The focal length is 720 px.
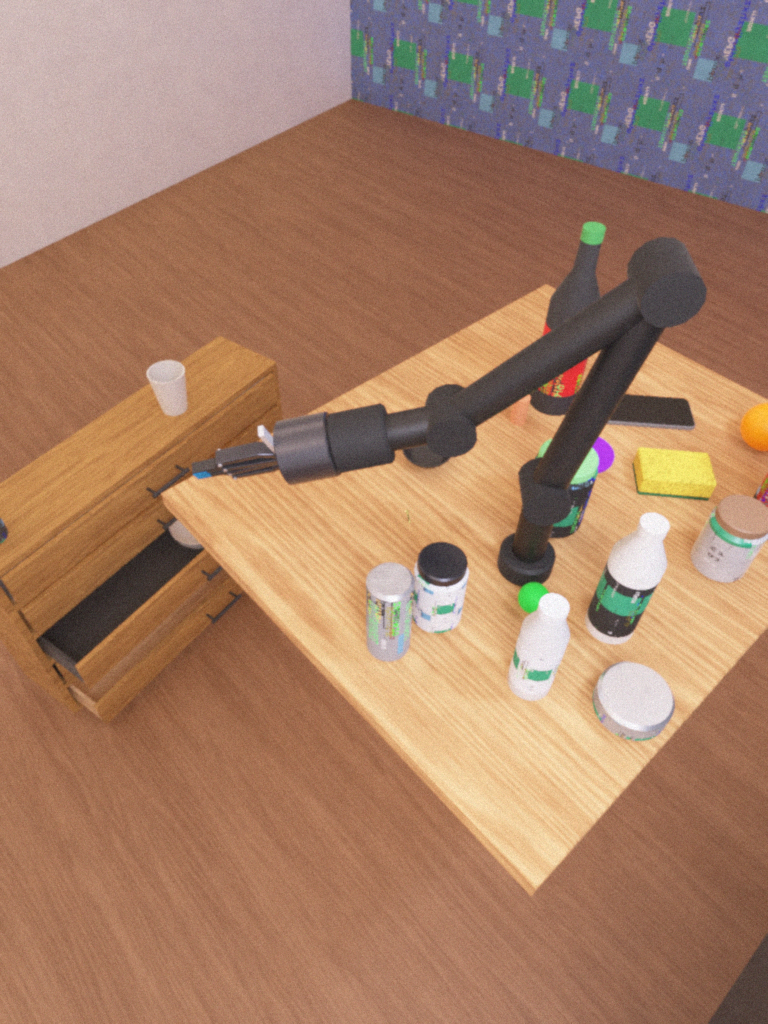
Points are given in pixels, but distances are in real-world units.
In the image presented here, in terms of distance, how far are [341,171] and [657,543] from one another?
3.697m

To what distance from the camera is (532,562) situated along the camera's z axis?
922mm

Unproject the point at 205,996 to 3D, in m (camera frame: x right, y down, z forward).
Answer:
(-0.349, 0.947, 1.405)

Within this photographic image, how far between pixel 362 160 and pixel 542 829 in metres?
3.997

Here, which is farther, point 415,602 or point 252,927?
point 252,927

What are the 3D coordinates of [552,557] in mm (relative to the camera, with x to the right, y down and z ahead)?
(218, 59, 930)

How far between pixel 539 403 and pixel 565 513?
37.6 cm

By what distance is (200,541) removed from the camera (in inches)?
39.78

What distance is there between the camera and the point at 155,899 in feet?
4.979

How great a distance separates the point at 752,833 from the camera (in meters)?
1.628

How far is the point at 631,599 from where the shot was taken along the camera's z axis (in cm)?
81.5

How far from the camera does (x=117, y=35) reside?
124.49 inches

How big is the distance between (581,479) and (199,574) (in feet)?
3.616

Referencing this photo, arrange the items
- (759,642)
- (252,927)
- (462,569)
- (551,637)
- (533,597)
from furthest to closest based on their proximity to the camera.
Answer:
(759,642) → (252,927) → (533,597) → (462,569) → (551,637)

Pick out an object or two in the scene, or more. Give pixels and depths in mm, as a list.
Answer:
- can [389, 610]: 779 mm
- sponge [673, 474]: 1035 mm

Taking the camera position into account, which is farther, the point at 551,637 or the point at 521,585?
the point at 521,585

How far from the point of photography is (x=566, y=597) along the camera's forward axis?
0.932 m

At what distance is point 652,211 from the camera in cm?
365.5
